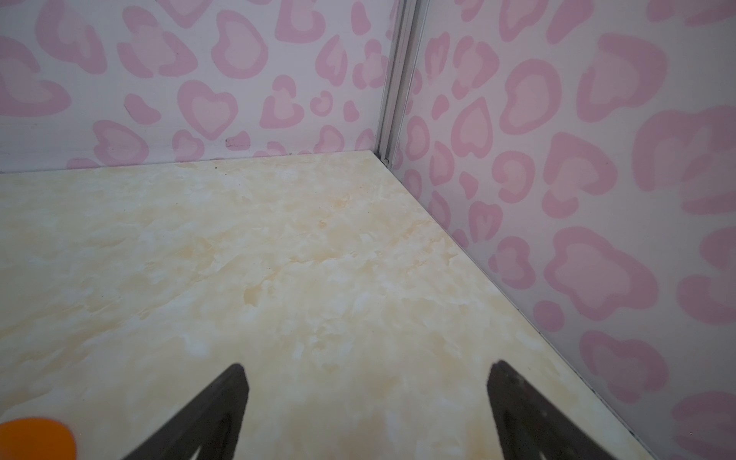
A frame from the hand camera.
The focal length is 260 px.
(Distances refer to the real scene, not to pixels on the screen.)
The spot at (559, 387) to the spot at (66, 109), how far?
Approximately 23.1in.
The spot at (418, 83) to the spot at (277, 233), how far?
Approximately 13.1in.
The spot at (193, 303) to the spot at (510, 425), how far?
Approximately 9.2in.
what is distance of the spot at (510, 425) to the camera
Depth: 3.2in.
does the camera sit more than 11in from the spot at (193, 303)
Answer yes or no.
no
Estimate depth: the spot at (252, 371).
About 7.3in from the camera.
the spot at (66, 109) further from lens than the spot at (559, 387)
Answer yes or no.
yes
